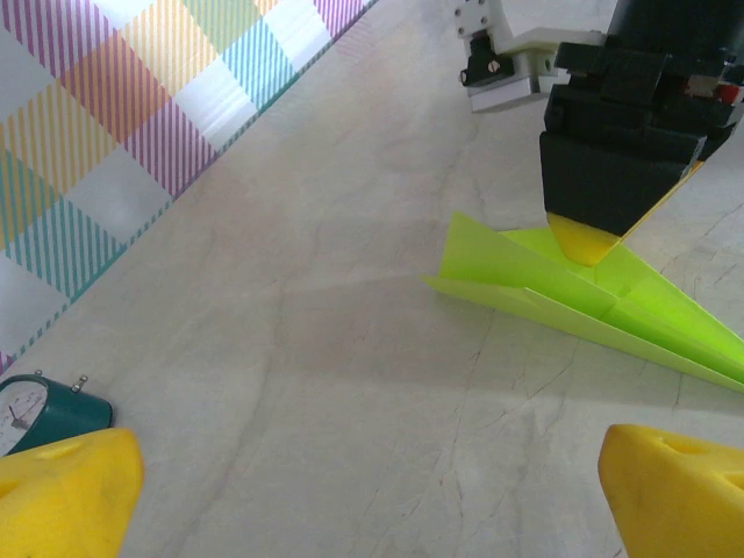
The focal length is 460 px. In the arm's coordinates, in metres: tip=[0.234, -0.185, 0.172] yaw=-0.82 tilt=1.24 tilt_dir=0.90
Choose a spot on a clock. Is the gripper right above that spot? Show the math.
Clock: at (44, 412)
Where the gripper would land: below the picture
Error right in the picture ~ -0.288 m
Error up in the picture ~ 0.112 m
Picture right, in the arm's axes = (cos(yaw), sin(yaw)) = (cos(-0.82), sin(-0.82)) = (0.682, -0.731)
Picture up, in the arm's axes = (-sin(yaw), cos(yaw)) = (0.731, 0.682)
Move = error right * picture right + error up * picture up = -0.288 * (0.682, -0.731) + 0.112 * (0.731, 0.682) = (-0.115, 0.287) m
Goal = tip + move = (0.234, -0.185) + (-0.115, 0.287) = (0.119, 0.102) m
Length of the move = sqrt((-0.115)**2 + 0.287**2) = 0.309 m
Lined up (within 0.02 m)? 0.309 >= 0.02, so no
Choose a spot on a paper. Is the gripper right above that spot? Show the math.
Paper: at (619, 305)
Where the gripper would land: below the picture
Error right in the picture ~ 0.084 m
Error up in the picture ~ 0.113 m
Picture right, in the arm's axes = (cos(yaw), sin(yaw)) = (cos(-0.82), sin(-0.82)) = (0.682, -0.731)
Picture up, in the arm's axes = (-sin(yaw), cos(yaw)) = (0.731, 0.682)
Move = error right * picture right + error up * picture up = 0.084 * (0.682, -0.731) + 0.113 * (0.731, 0.682) = (0.140, 0.016) m
Goal = tip + move = (0.234, -0.185) + (0.140, 0.016) = (0.374, -0.169) m
Length of the move = sqrt(0.140**2 + 0.016**2) = 0.141 m
Lined up (within 0.02 m)? 0.141 >= 0.02, so no
